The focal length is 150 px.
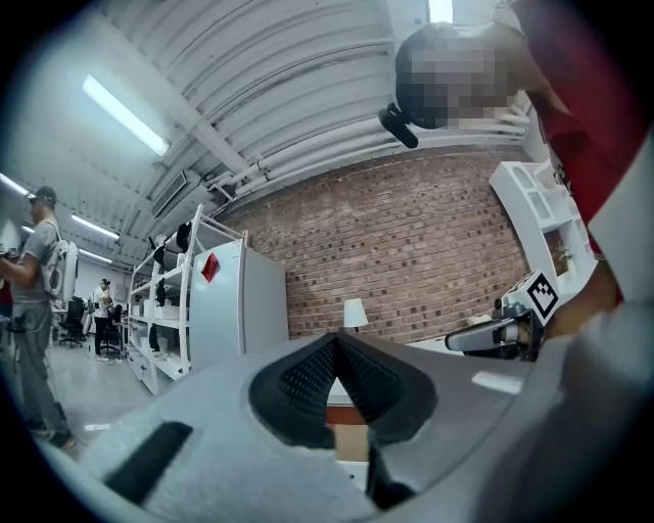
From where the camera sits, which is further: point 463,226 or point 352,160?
point 352,160

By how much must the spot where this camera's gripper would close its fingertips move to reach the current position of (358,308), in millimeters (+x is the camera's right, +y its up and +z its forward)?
(172, -264, 853)

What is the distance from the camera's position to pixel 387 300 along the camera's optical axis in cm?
108.9

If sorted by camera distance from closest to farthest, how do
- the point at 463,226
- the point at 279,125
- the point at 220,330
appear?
the point at 220,330
the point at 463,226
the point at 279,125

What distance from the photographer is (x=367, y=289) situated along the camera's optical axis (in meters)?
1.16

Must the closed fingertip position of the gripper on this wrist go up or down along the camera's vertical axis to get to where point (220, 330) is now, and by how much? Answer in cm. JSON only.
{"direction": "down", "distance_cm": 34.1}

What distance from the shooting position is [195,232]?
3.291 feet

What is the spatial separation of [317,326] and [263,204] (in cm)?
152.6

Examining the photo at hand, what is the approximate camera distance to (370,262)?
3.954 feet

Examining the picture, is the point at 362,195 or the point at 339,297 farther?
the point at 362,195

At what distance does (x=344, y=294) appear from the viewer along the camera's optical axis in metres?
1.19

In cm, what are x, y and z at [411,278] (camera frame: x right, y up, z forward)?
(61.0, -13.9, 108.2)

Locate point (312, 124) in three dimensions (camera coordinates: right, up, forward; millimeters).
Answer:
(-194, 1462, 1336)

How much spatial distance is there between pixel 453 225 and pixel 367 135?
1.18 meters

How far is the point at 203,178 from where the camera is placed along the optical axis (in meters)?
1.61

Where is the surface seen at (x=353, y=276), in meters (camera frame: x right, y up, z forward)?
(0.182, -0.130, 1.213)

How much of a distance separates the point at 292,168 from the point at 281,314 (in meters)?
1.41

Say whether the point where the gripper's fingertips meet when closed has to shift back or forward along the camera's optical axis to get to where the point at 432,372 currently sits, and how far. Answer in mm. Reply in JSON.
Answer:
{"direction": "back", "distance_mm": 56}

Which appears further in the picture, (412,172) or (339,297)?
(412,172)

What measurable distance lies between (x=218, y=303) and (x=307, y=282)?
71.0 cm

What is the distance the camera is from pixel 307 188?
63.63 inches

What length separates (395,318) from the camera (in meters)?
1.04

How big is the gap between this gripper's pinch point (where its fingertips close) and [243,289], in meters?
0.87

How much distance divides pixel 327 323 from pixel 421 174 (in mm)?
1641

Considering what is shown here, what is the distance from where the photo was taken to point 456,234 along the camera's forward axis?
41.51 inches

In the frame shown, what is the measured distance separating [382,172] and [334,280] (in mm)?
1187

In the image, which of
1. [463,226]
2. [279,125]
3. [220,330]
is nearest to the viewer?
[220,330]
